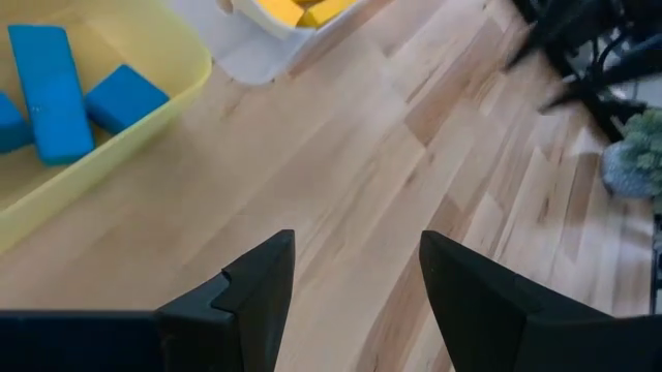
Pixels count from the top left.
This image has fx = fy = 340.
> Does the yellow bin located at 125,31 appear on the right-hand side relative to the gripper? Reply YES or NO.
NO
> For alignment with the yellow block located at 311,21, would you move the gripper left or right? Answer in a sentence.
In the photo, the yellow block located at 311,21 is found to the left of the gripper.
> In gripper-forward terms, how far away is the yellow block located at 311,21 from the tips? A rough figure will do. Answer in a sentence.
Moving straight along its axis, the tool tip reaches the level of the yellow block located at 311,21 after 20 cm.
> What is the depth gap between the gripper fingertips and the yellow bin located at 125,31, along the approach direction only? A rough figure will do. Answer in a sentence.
In the gripper's forward direction, the gap from the tips to the yellow bin located at 125,31 measures 13 cm.
